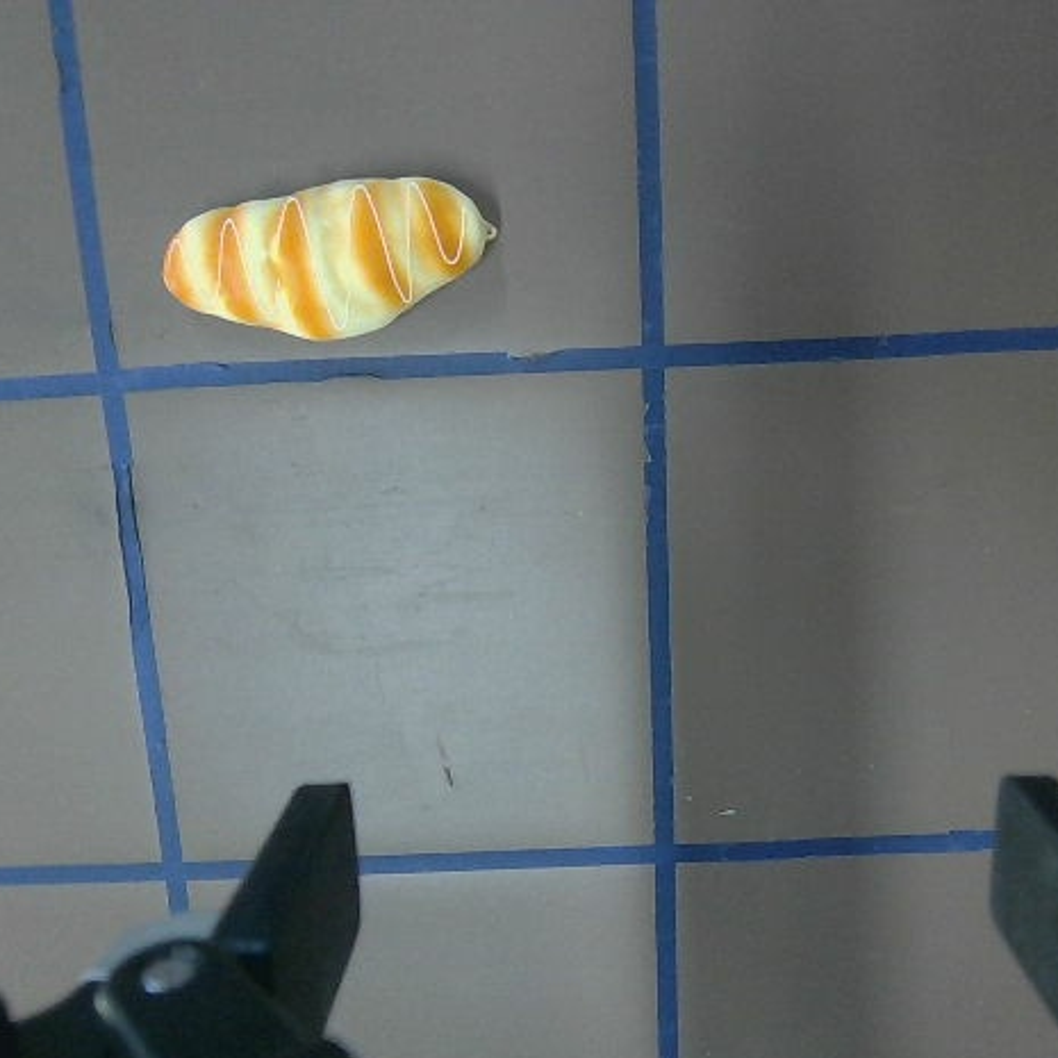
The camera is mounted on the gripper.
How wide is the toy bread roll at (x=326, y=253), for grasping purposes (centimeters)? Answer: 6.0cm.
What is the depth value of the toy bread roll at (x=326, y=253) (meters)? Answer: 0.424m.
